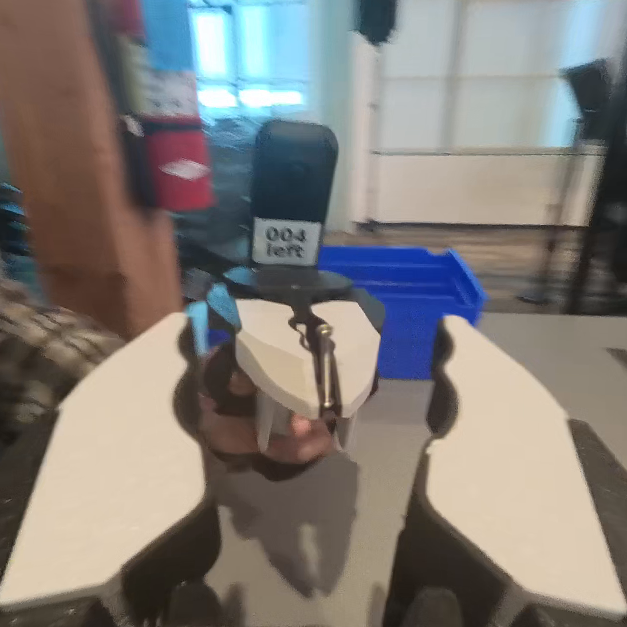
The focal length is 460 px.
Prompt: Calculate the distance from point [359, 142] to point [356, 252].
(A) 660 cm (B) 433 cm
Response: B

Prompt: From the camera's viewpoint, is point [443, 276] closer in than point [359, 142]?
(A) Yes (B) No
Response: A

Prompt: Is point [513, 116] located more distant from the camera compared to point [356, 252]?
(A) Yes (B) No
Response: A

